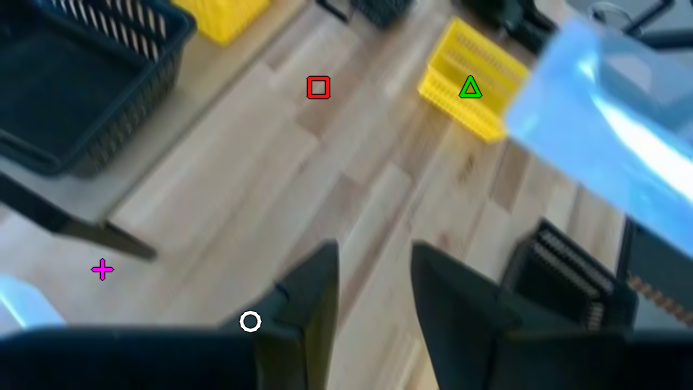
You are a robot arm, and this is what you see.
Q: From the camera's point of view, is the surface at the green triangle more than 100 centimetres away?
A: No.
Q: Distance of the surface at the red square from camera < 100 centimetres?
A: Yes.
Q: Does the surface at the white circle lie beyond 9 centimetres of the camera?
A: No.
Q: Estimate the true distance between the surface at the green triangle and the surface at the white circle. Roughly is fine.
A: Approximately 54 centimetres.
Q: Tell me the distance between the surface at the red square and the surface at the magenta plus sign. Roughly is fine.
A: Approximately 31 centimetres.
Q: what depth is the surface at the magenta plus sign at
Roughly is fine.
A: Approximately 32 centimetres.
